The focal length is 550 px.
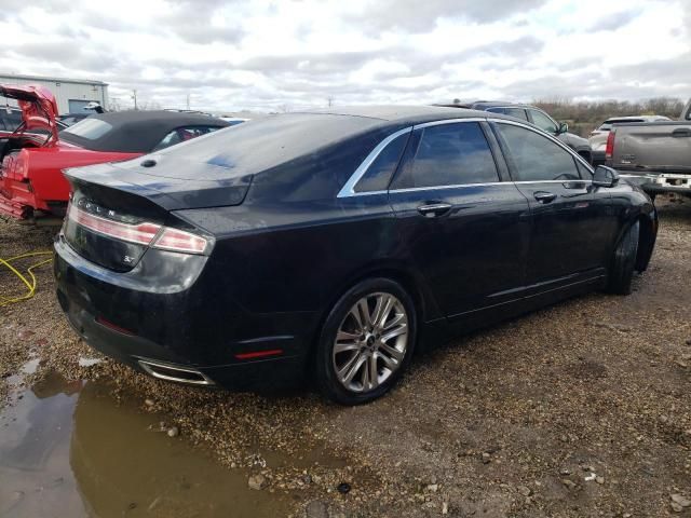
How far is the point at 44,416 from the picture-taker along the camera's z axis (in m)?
2.83

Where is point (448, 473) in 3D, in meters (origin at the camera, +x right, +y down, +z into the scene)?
(0.45, 0.94, 2.42)

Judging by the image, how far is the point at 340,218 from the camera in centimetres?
266

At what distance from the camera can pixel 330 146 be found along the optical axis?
113 inches

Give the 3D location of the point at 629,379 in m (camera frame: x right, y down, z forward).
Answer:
(1.69, 0.71, 3.29)

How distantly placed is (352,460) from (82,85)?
39.7m

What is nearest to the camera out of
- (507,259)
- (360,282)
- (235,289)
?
(235,289)

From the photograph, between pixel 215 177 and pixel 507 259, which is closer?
pixel 215 177

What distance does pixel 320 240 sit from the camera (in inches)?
101

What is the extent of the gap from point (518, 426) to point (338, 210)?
140 centimetres

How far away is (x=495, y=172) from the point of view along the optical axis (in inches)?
140

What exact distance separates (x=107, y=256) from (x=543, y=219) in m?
2.73

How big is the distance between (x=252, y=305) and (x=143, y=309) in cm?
47

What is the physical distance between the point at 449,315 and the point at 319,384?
3.18 ft

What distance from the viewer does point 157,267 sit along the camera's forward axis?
93.6 inches

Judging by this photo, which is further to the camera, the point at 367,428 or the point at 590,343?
the point at 590,343

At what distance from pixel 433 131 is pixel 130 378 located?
2288mm

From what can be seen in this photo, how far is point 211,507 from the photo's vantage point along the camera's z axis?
2.21 meters

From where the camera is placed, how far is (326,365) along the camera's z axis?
2752 millimetres

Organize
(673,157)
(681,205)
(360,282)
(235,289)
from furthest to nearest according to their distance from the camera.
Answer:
(681,205), (673,157), (360,282), (235,289)

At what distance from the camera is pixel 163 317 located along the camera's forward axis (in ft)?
7.73

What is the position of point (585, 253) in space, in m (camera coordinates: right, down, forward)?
(1.85, -0.05, 4.26)

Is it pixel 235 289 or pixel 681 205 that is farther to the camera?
pixel 681 205
